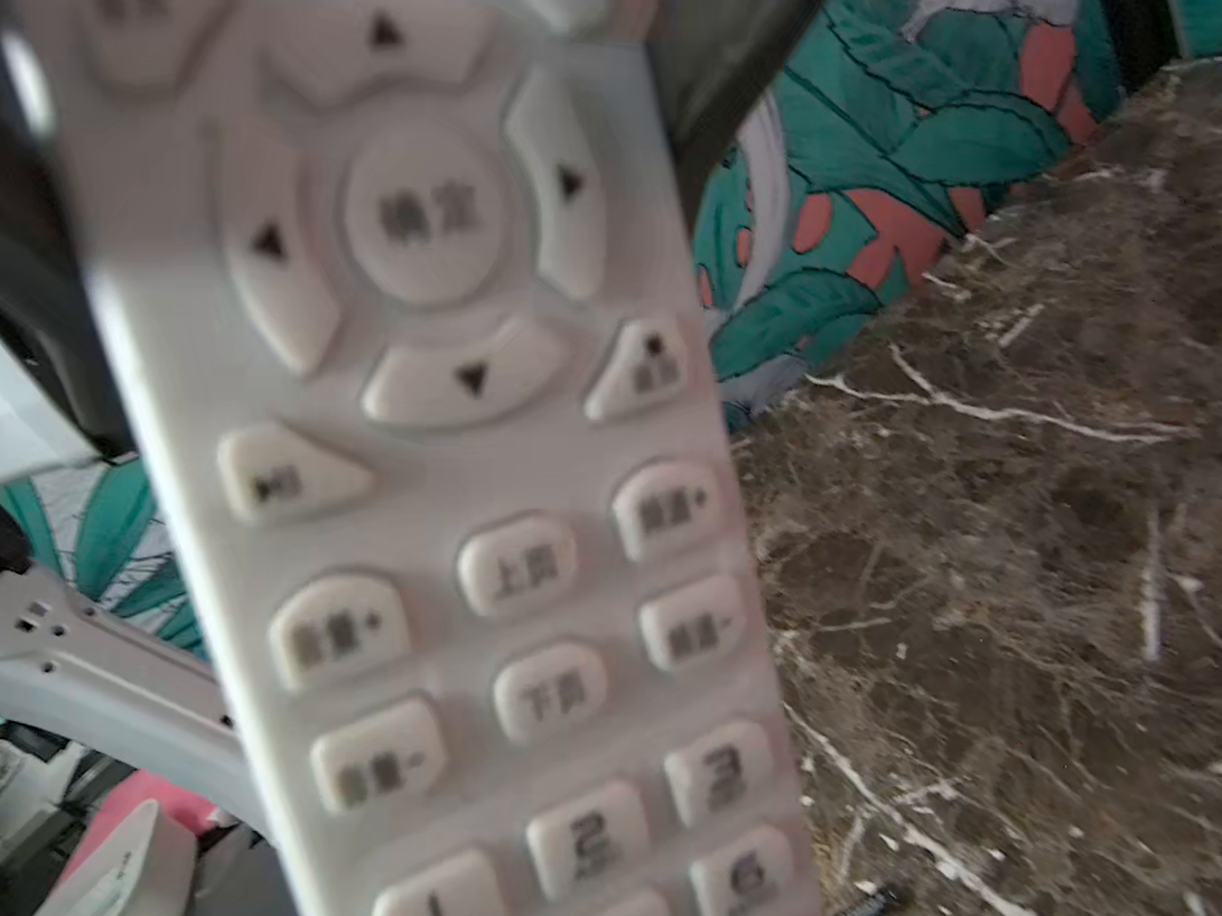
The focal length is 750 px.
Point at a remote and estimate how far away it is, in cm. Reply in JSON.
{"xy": [350, 118], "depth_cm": 5.5}
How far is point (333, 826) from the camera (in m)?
0.06
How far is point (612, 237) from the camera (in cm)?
6.3
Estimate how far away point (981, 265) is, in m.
0.59
